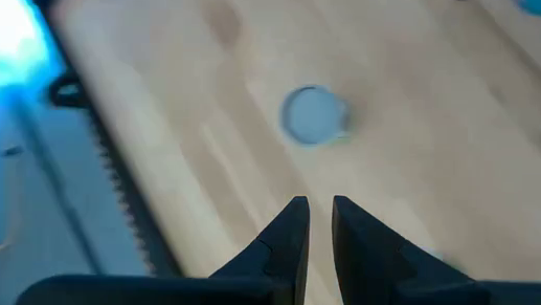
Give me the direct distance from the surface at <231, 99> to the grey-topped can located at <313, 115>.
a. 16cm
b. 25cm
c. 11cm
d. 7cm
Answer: a.
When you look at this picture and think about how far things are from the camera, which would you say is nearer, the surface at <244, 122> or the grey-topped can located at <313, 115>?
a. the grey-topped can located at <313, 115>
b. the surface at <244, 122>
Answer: a.
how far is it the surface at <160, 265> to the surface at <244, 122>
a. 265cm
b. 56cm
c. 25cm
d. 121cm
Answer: c.
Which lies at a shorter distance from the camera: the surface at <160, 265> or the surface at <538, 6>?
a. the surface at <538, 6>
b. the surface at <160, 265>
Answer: a.
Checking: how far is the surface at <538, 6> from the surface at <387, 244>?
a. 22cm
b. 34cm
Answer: b.
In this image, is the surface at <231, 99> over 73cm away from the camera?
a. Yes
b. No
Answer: b.
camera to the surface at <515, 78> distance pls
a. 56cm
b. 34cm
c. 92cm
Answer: b.
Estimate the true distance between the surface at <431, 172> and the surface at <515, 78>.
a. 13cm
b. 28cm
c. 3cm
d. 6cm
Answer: a.
